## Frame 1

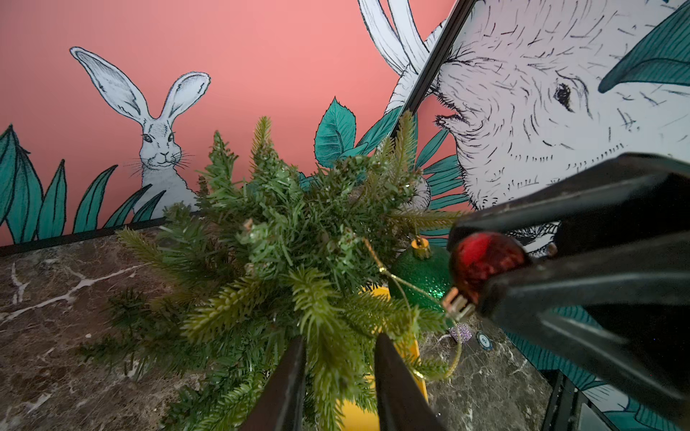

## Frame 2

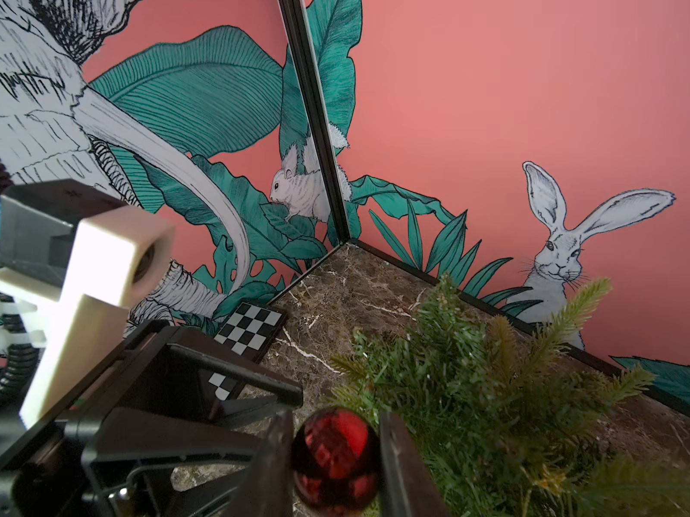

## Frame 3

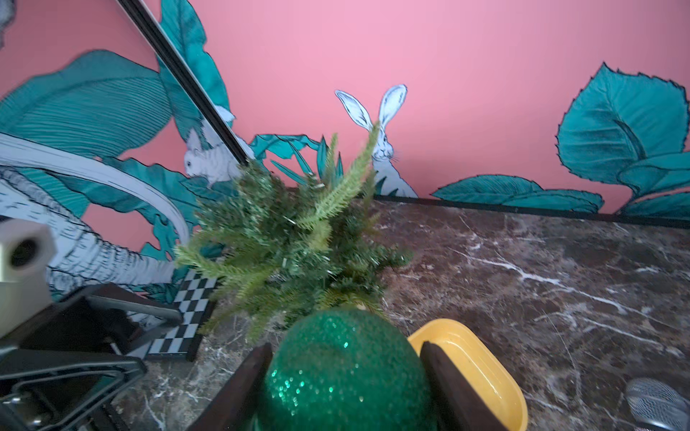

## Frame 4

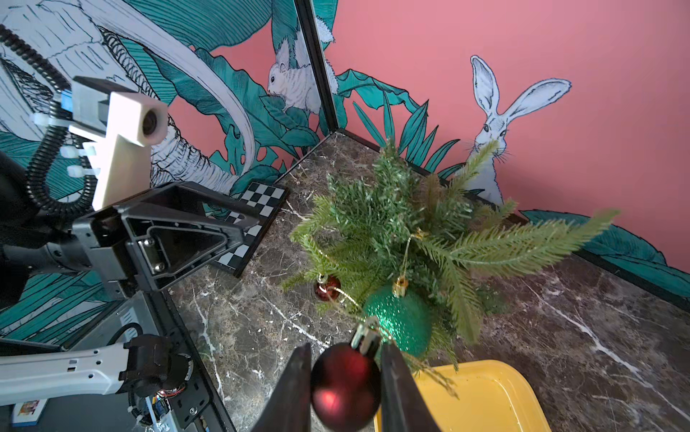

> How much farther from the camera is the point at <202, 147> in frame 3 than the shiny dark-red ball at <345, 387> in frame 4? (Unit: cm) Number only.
70.5
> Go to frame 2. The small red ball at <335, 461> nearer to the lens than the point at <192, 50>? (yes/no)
Yes.
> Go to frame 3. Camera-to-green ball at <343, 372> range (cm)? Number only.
6.6
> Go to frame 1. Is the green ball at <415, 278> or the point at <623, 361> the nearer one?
point at <623, 361>
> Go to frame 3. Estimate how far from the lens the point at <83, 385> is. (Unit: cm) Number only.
17.9
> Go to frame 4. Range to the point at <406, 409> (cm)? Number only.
6.3
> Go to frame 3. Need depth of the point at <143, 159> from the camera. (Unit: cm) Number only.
65.1
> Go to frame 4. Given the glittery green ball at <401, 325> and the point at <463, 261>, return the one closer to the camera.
glittery green ball at <401, 325>
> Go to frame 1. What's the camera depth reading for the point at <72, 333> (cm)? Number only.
34.0
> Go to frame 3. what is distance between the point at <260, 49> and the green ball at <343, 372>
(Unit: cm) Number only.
67.7
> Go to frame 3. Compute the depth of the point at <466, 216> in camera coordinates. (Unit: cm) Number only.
58.4
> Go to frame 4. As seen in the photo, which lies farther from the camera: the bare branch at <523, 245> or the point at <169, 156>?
point at <169, 156>
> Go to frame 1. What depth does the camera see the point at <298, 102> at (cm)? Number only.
55.8
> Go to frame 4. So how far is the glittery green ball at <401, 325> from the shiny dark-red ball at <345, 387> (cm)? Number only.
10.8
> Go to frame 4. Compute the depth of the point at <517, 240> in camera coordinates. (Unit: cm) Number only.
18.7
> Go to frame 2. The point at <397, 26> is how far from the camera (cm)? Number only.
48.5
